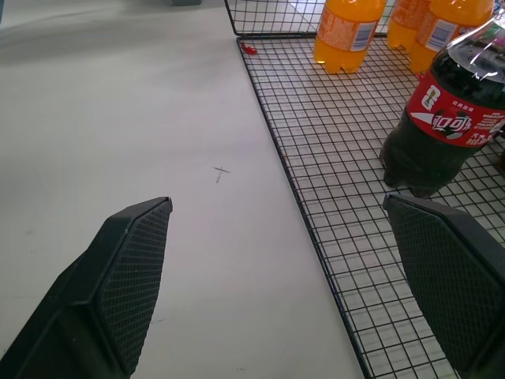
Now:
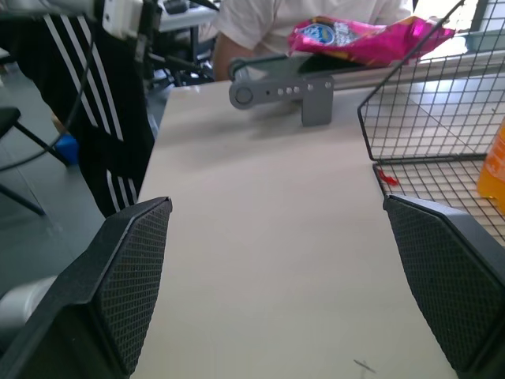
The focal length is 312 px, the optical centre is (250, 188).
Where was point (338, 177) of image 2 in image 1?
[206, 48]
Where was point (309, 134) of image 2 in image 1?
[180, 12]
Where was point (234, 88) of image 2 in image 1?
out of view
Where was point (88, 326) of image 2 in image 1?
on the gripper
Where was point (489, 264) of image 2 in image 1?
on the gripper
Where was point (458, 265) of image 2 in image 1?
on the gripper
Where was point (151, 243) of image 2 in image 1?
on the gripper
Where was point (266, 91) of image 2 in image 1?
out of view
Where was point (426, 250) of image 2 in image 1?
on the gripper
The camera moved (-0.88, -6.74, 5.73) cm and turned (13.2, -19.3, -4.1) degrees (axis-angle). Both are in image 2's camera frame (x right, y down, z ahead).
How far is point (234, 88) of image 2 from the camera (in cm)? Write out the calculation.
Same point in image 1: out of view, so can't triangulate
Estimated depth ≈ 40.2 cm
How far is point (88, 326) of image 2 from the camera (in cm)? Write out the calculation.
Same point in image 1: it moves with the camera, so can't triangulate
Estimated depth ≈ 5.7 cm
